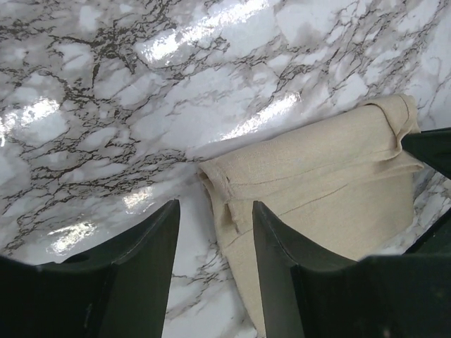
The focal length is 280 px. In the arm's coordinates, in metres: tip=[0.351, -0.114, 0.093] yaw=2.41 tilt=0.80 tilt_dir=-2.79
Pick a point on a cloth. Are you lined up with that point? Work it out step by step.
Cloth: pixel (334, 176)
Where the gripper would land, going straight down: (177, 180)
Offset right in the picture ~ 0.153 m
Offset up in the picture ~ -0.008 m
Picture right, in the arm's axes = (cos(yaw), sin(yaw)) = (cos(2.41), sin(2.41)) = (-0.744, 0.668)
Picture up, in the arm's axes = (-sin(yaw), cos(yaw)) = (-0.668, -0.744)
Move = offset right * picture right + offset up * picture up = 0.153 * (-0.744, 0.668) + (-0.008) * (-0.668, -0.744) = (-0.108, 0.108) m
New position = tip + move = (0.351, -0.114) + (-0.108, 0.108) = (0.243, -0.006) m
Length of the move = sqrt((-0.108)**2 + 0.108**2) = 0.153 m
Lined up (within 0.02 m)? 0.153 >= 0.02, so no
